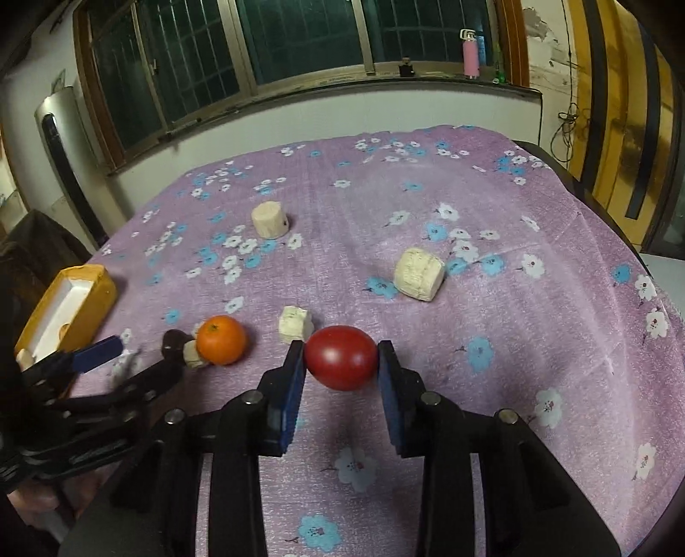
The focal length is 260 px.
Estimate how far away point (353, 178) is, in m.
0.330
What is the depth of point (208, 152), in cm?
118.0
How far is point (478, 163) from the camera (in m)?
0.316
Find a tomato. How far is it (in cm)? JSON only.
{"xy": [341, 356], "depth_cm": 9.8}
